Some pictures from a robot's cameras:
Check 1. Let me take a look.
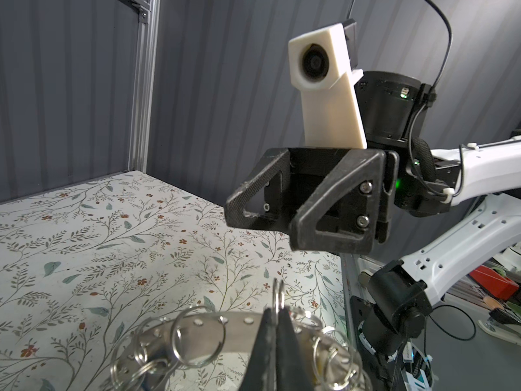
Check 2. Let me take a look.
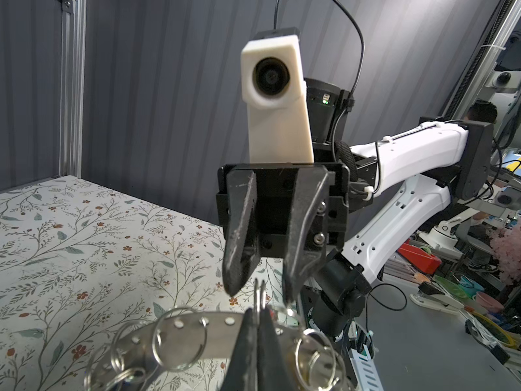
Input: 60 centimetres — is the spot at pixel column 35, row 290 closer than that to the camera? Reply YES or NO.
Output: YES
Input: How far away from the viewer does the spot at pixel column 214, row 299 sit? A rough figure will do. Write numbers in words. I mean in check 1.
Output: forty centimetres
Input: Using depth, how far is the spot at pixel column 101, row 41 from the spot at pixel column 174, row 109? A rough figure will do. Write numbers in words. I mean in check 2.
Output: twenty-four centimetres
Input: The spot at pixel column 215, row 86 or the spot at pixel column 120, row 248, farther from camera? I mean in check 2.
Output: the spot at pixel column 215, row 86
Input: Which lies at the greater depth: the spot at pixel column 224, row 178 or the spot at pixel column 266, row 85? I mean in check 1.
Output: the spot at pixel column 224, row 178
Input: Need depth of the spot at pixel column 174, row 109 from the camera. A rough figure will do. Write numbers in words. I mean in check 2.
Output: sixty-two centimetres
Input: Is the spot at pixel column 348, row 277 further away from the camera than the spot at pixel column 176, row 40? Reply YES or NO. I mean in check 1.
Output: NO
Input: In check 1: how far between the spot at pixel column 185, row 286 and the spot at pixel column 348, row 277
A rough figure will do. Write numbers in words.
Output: forty centimetres
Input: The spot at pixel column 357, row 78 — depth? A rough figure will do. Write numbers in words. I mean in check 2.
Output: fifty-eight centimetres
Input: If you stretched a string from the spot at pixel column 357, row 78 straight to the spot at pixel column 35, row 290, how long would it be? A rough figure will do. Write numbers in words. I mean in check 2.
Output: seventy-seven centimetres
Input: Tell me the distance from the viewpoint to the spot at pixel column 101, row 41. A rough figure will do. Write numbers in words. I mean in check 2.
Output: fifty-eight centimetres
